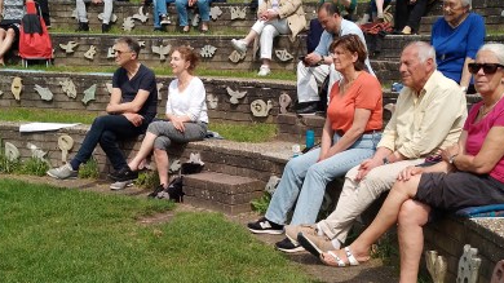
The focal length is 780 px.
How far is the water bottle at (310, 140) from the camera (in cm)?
683.6
